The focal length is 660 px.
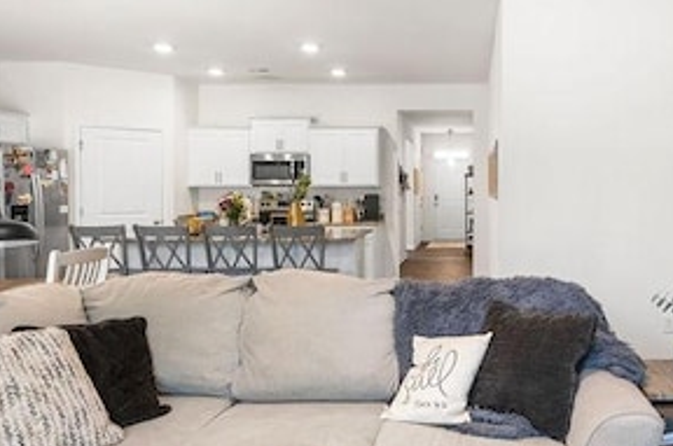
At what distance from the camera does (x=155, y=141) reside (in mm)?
7975

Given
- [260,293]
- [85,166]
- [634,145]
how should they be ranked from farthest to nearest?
1. [85,166]
2. [634,145]
3. [260,293]

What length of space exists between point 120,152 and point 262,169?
59.2 inches

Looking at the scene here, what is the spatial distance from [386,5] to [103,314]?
2988mm

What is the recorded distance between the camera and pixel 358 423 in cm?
238

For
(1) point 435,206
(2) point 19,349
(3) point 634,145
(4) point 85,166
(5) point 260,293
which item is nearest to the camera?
(2) point 19,349

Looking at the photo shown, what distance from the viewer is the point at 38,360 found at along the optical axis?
91.9 inches

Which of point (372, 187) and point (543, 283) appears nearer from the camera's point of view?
point (543, 283)

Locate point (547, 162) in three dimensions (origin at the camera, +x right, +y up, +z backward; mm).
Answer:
(1396, 399, -4117)

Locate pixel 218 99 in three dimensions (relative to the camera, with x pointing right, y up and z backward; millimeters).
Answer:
(-1382, 1565, -8686)

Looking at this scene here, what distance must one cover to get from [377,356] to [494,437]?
2.08ft

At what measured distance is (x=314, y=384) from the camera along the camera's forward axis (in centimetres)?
265

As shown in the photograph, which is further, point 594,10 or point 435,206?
point 435,206

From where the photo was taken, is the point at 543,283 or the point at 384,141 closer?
the point at 543,283

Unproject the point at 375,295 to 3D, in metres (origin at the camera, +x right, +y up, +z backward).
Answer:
(0.18, -0.30, -2.76)

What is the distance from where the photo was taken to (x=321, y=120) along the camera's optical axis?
8486 mm

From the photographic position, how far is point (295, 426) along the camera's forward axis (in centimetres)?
237

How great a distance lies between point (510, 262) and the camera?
4.22 meters

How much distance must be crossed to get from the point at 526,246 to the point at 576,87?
1.10 meters

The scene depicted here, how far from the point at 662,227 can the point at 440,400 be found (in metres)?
2.47

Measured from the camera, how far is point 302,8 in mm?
4990

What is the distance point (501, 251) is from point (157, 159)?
484 centimetres

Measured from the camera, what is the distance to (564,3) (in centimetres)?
405
